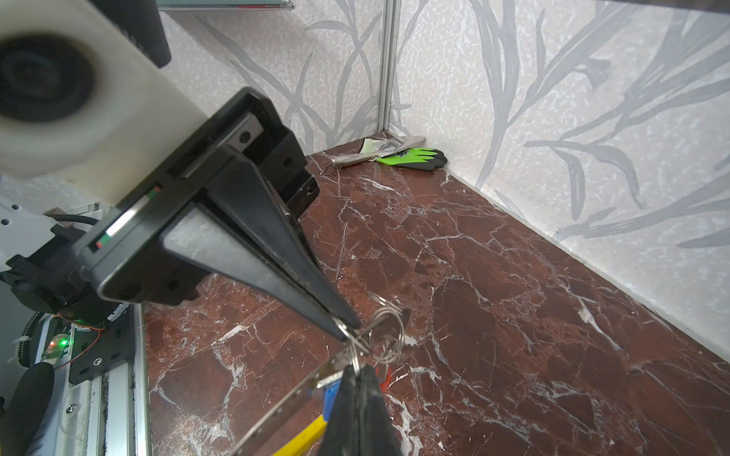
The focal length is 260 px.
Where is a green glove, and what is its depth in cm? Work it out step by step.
Location: (419, 159)
Opposite edges: (389, 155), (447, 161)
Size in the image = sqrt((447 - 389)**2 + (161 - 155)**2) = 58 px
Actual size ~ 15.9 cm
Distance from the camera = focal length * actual size / size in the image = 260 * 15.9 / 58 = 71.3 cm
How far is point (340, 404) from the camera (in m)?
0.073
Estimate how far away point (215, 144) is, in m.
0.112
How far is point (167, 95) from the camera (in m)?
0.089
